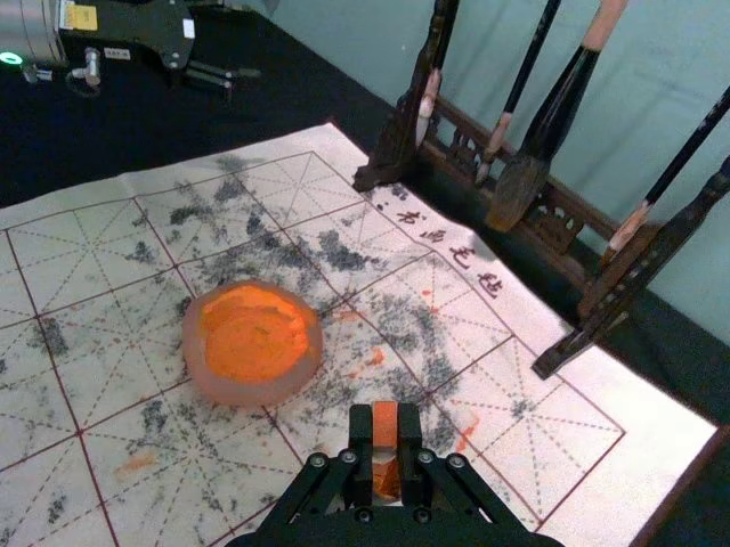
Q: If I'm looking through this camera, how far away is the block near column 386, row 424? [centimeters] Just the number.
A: 15.9
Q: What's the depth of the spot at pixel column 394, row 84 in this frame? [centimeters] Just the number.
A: 60.0
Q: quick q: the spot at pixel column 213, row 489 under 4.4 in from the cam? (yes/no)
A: No
